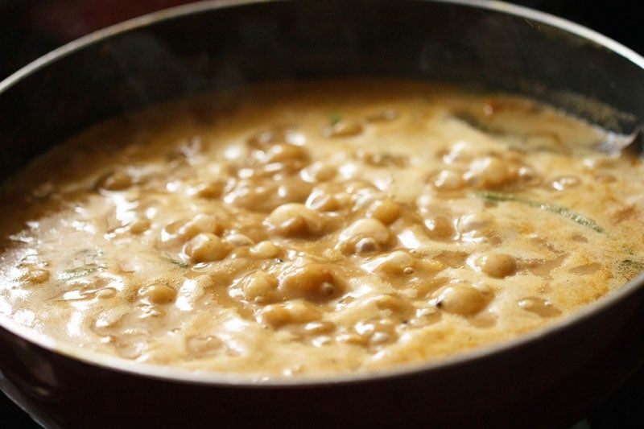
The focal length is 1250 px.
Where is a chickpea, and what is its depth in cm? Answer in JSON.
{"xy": [309, 282], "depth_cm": 34.1}
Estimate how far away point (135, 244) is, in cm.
37.5
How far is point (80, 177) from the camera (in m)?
0.42
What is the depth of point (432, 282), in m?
0.35
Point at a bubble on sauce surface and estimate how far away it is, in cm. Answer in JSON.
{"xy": [538, 307], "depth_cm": 33.5}
